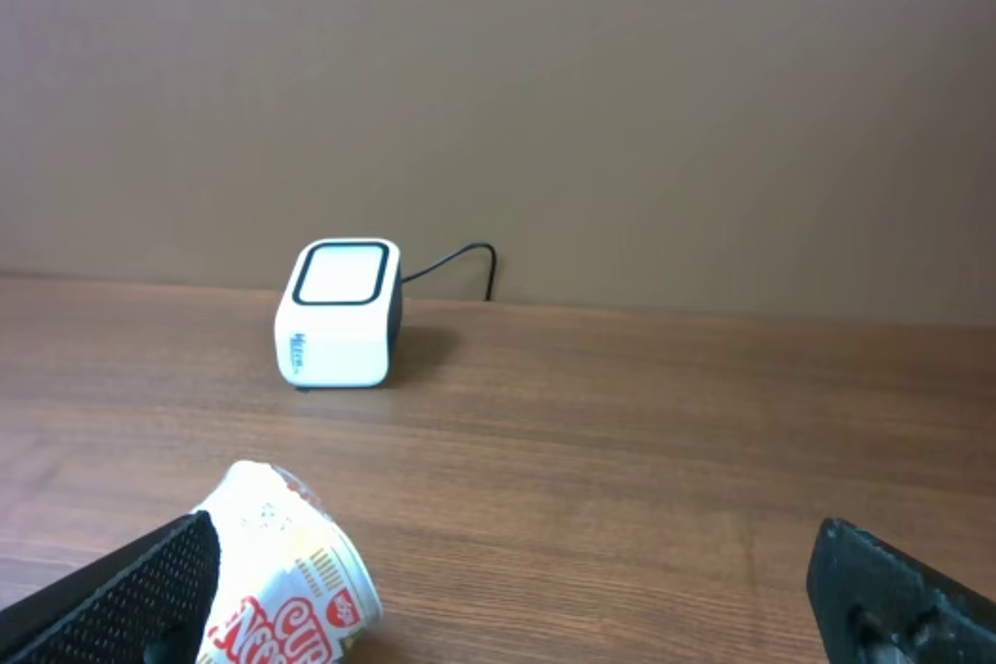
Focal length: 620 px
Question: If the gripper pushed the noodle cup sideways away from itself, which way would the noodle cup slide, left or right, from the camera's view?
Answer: left

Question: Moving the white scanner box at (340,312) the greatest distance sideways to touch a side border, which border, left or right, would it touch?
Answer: right

